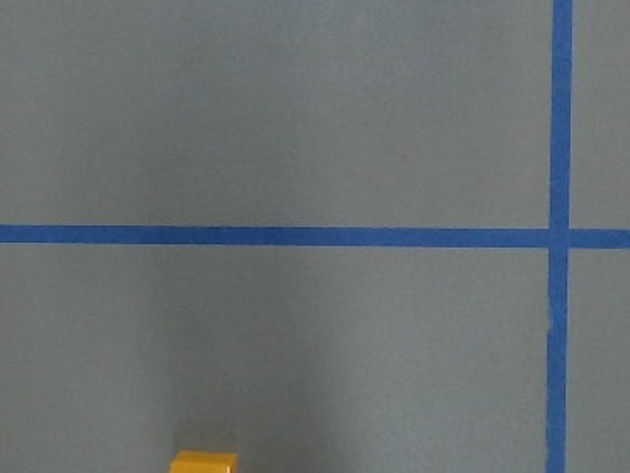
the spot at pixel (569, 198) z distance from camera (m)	0.376
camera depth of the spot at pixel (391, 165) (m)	0.381
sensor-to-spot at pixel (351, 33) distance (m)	0.380
